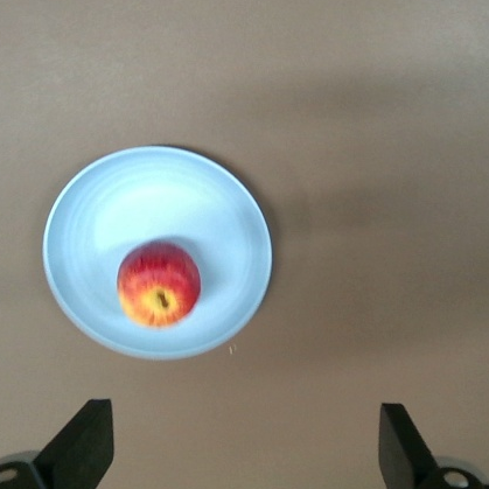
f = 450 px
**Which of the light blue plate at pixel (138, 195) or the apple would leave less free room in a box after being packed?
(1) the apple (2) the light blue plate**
(2) the light blue plate

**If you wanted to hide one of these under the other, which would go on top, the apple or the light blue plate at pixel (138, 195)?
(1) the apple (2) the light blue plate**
(2) the light blue plate

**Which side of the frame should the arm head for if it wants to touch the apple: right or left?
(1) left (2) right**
(1) left

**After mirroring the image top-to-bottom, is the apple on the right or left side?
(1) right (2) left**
(2) left

